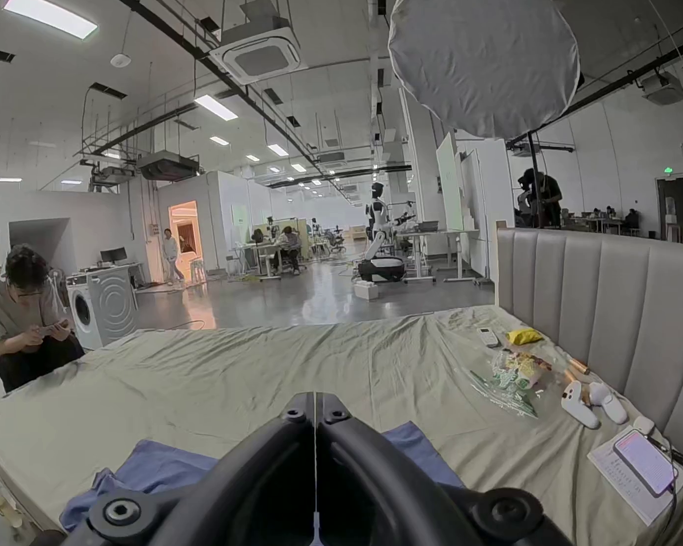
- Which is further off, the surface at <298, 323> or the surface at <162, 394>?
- My answer is the surface at <298, 323>.
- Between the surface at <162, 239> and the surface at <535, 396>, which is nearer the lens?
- The surface at <535, 396>.
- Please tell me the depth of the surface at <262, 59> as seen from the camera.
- About 2.83 m from the camera.
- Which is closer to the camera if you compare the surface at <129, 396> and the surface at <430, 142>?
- The surface at <129, 396> sits closer.
